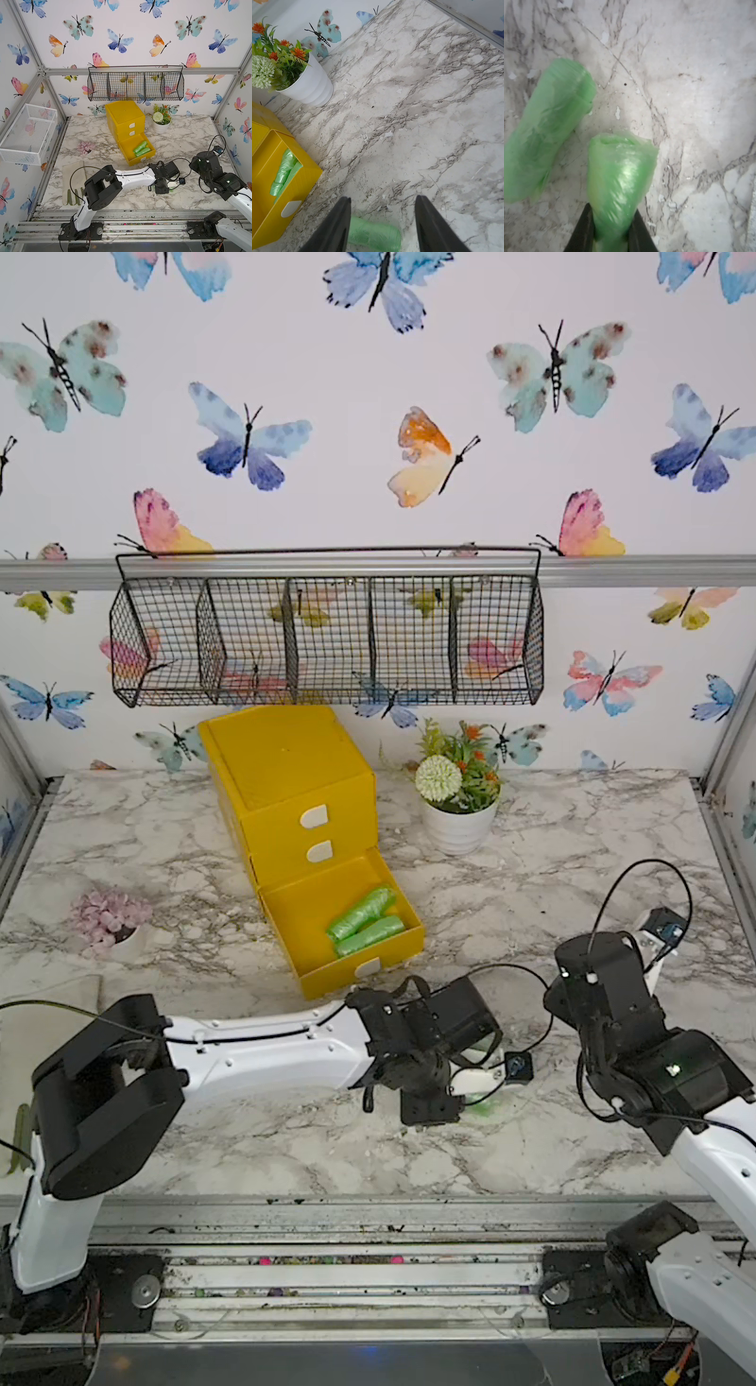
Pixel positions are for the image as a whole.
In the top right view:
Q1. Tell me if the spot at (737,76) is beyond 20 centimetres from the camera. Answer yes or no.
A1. No

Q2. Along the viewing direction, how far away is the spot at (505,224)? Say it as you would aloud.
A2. Thirteen centimetres

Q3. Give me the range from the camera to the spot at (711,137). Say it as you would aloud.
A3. Thirteen centimetres

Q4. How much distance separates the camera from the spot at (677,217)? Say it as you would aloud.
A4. Thirteen centimetres

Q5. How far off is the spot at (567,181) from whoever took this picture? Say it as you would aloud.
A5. Thirteen centimetres

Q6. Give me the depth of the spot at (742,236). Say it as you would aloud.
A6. Thirteen centimetres

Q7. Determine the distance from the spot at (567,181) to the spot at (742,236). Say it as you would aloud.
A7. Sixteen centimetres

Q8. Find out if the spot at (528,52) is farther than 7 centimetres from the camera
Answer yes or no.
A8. Yes

